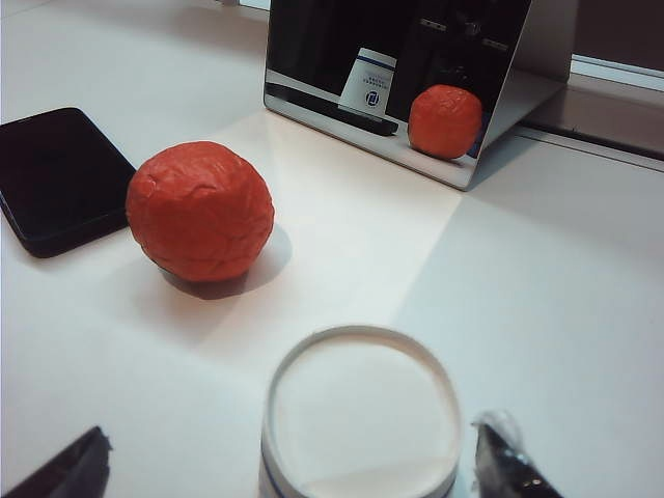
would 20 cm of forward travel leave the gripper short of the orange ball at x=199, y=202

No.

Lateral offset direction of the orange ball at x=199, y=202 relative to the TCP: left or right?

Left.

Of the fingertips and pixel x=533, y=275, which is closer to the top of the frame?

Pixel x=533, y=275.

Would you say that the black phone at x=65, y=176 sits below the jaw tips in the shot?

No.

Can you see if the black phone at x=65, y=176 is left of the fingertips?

Yes.

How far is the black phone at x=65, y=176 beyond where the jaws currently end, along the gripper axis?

Roughly 9 in.

